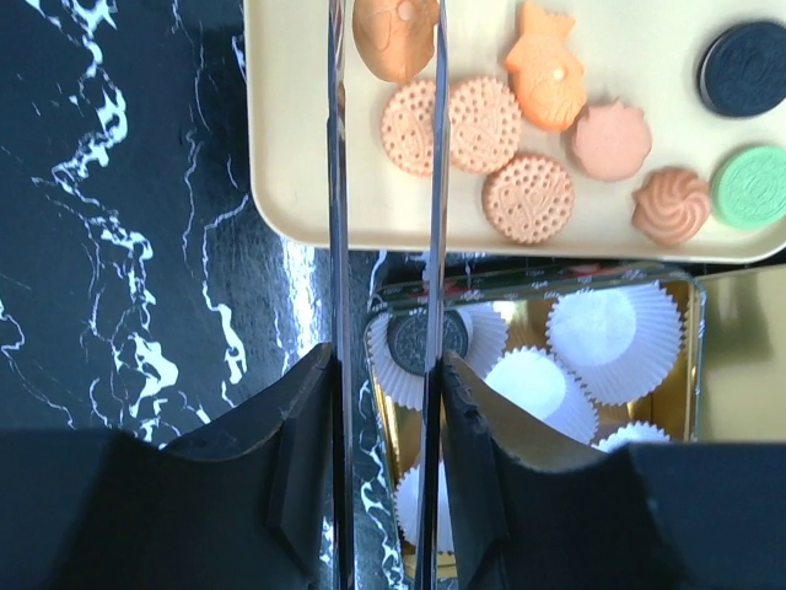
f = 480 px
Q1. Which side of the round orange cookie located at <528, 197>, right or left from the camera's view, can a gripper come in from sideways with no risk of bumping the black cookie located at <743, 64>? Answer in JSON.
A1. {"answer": "left"}

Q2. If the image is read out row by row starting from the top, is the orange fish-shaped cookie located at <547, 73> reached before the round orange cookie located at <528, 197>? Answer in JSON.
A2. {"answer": "yes"}

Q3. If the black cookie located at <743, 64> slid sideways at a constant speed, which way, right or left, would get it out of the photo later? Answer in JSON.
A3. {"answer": "left"}

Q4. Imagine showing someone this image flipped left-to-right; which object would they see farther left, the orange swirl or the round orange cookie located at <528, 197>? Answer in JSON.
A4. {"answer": "the orange swirl"}

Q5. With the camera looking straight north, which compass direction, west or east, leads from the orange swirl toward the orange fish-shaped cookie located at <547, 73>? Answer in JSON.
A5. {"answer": "west"}

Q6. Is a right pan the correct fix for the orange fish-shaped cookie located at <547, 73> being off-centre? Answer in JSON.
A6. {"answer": "yes"}

